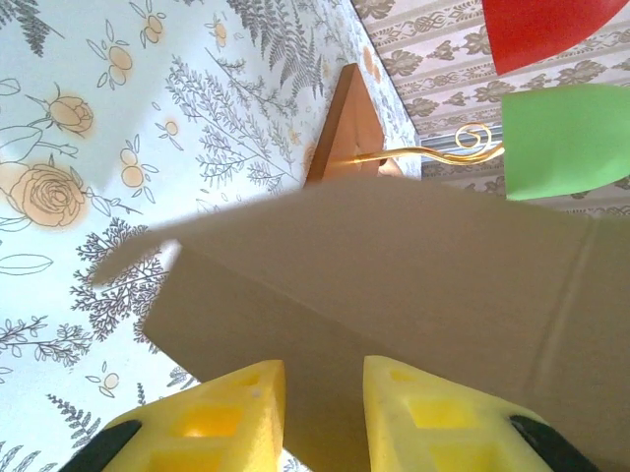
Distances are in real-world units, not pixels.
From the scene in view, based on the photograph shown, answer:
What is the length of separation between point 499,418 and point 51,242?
6.97 inches

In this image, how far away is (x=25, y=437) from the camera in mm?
149

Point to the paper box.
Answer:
(443, 285)

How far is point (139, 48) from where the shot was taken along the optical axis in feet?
0.680

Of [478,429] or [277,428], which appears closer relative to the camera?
[478,429]

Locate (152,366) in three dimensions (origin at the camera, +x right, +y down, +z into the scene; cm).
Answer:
(-8.9, 6.9, 20.3)

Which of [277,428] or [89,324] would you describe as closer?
[277,428]

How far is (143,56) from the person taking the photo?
0.210 m

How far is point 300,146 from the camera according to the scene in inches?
14.27

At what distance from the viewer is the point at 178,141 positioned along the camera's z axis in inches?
8.99

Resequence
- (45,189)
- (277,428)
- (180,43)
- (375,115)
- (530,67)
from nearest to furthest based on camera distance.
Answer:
1. (277,428)
2. (45,189)
3. (180,43)
4. (375,115)
5. (530,67)

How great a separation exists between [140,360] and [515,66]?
0.356m

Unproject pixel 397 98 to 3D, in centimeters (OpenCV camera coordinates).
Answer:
(14.3, -25.0, 69.2)

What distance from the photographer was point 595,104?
0.249m

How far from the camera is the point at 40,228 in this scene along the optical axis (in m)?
0.159

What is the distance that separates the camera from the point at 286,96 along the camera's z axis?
34.5 cm

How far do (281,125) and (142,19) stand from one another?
14.2cm

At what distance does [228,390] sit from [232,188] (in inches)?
8.33
